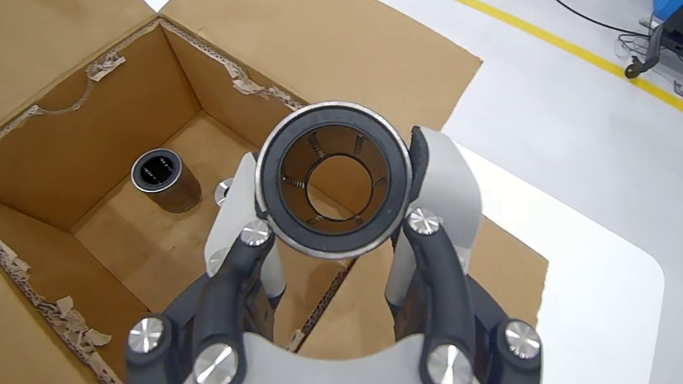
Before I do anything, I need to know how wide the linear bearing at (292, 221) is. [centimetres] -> 4.8 centimetres
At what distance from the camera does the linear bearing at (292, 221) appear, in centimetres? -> 9.5 centimetres
